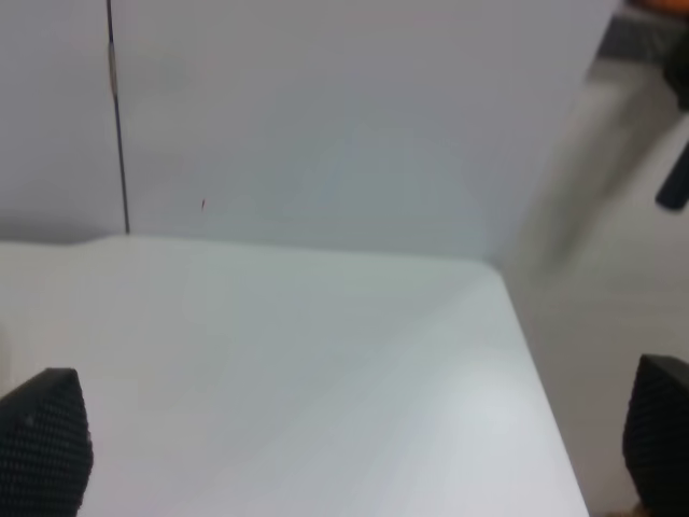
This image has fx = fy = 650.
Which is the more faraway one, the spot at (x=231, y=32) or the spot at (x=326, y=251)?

The spot at (x=326, y=251)

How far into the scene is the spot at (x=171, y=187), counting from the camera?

0.587 m

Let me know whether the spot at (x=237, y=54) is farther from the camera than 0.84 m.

No

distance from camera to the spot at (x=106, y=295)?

0.549 m

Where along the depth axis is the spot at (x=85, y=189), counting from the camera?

0.579 m

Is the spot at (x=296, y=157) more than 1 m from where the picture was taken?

No

